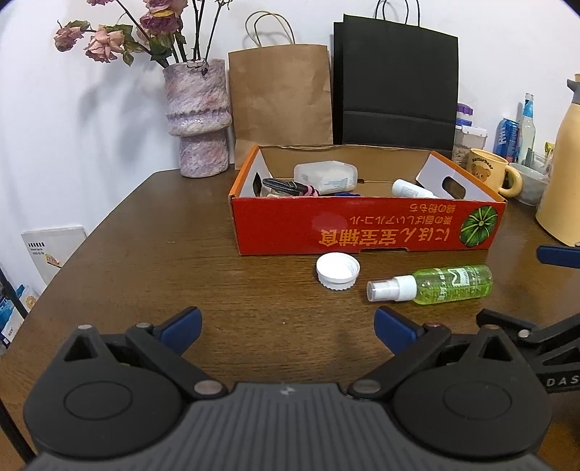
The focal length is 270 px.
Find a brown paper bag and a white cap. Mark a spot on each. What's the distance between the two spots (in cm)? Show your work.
Brown paper bag: at (278, 85), depth ≈ 48.6 cm
White cap: at (337, 269), depth ≈ 25.5 cm
Difference across the image ≈ 35.0 cm
Depth difference = 48.6 - 25.5 = 23.1 cm
Distance = sqrt(difference across the image^2 + depth difference^2) = sqrt(35.0^2 + 23.1^2) = 41.9 cm
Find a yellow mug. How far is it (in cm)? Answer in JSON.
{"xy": [490, 167], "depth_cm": 43.5}
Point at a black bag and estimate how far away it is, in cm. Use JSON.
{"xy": [395, 75], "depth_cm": 42.6}
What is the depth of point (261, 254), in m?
0.300
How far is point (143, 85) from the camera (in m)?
0.513
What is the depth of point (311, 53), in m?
0.452
